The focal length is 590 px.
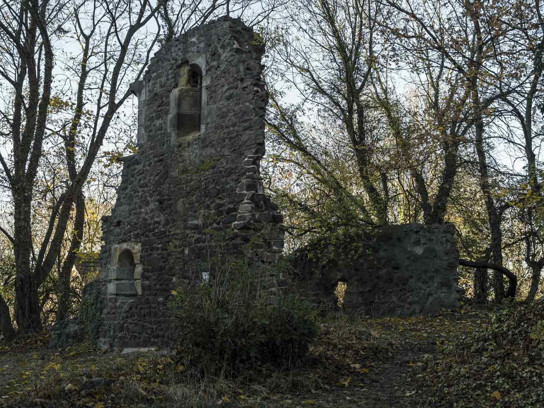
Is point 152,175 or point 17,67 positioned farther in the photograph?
point 17,67

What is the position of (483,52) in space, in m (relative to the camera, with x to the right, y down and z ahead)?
(5.01, -3.59, 13.88)

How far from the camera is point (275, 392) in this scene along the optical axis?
256 inches

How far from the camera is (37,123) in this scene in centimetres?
1502

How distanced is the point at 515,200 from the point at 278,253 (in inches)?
189

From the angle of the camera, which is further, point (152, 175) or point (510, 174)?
point (510, 174)

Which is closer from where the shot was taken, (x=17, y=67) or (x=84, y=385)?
(x=84, y=385)

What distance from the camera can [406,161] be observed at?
14299mm

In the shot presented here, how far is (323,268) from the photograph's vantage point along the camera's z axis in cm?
1472

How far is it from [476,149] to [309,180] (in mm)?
4443

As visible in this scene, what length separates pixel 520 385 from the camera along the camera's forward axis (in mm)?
5864

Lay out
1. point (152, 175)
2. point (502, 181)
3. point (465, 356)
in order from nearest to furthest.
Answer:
point (465, 356) → point (152, 175) → point (502, 181)

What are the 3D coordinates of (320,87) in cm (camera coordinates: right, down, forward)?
(133, -323, 1628)

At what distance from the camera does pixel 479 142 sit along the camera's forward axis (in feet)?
49.2

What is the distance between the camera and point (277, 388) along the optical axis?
260 inches

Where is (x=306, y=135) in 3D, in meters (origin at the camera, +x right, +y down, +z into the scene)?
(0.95, -1.86, 16.07)

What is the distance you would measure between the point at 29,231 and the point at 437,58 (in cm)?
1109

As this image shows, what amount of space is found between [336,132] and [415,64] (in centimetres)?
316

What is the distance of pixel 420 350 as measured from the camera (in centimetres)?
890

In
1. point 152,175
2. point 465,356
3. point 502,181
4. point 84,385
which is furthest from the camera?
point 502,181

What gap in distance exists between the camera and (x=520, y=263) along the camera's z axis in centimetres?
1702

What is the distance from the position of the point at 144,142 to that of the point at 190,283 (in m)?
3.31

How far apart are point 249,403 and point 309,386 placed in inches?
42.1
